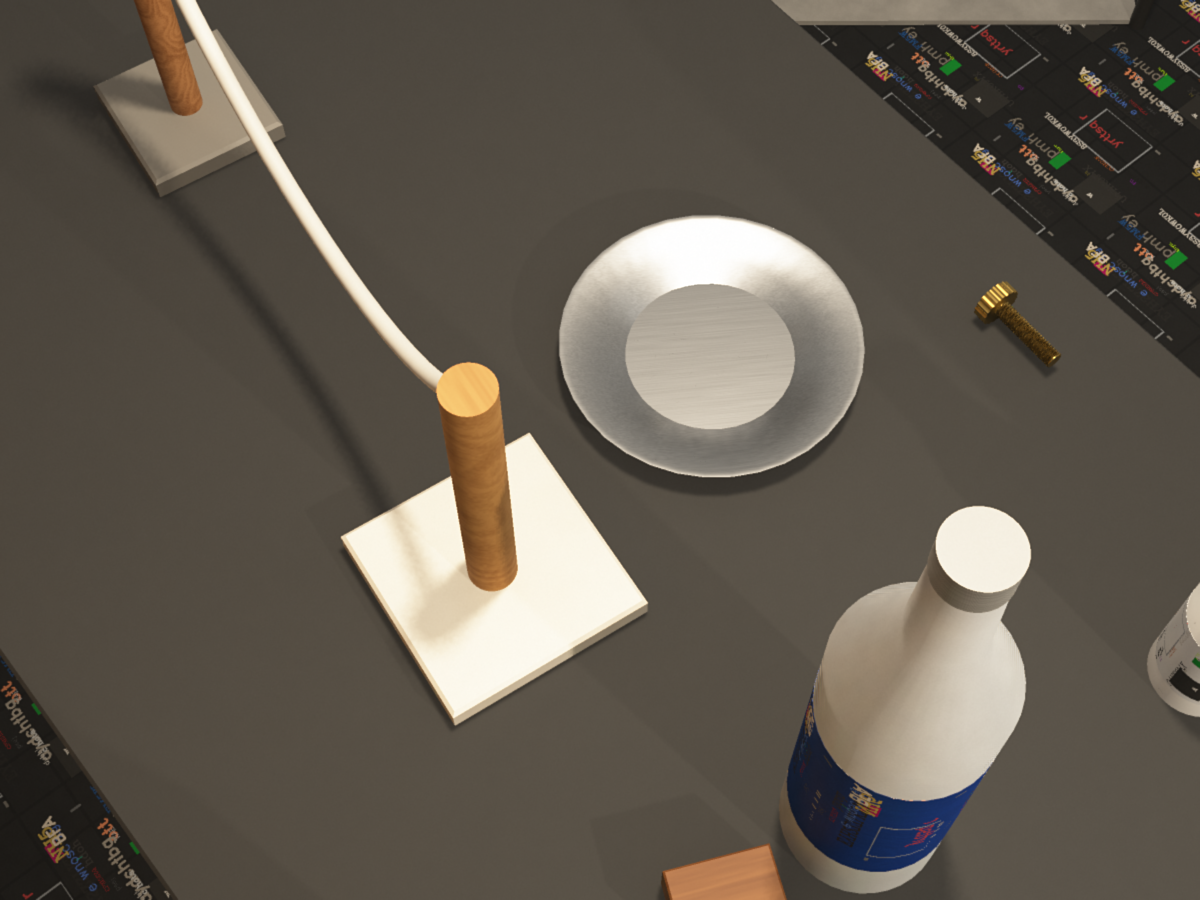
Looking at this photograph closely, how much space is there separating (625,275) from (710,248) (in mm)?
50

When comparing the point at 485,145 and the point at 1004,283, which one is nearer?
the point at 1004,283

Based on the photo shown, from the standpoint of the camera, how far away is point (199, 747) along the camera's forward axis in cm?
83.7

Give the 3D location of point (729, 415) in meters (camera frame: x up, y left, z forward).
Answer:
(0.018, -0.068, 0.916)

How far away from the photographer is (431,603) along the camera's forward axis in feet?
2.807

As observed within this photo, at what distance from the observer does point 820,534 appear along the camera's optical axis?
889mm

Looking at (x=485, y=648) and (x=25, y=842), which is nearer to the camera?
(x=485, y=648)

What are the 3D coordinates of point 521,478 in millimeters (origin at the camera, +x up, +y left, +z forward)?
(-14, 40, 887)

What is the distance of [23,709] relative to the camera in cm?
169.4

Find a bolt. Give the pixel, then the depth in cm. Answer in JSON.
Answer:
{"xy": [1014, 321], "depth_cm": 92.9}

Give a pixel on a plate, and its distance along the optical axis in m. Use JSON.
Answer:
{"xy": [711, 346], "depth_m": 0.936}

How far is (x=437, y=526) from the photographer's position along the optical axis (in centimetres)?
87.5

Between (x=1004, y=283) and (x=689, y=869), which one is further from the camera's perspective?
(x=1004, y=283)

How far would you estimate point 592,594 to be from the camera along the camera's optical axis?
2.814ft

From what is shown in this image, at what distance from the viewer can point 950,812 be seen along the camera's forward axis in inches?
27.75

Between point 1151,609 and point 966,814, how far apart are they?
0.477 feet

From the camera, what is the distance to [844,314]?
36.62 inches

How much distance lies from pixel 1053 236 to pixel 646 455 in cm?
118.7

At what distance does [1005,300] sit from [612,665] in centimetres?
29.0
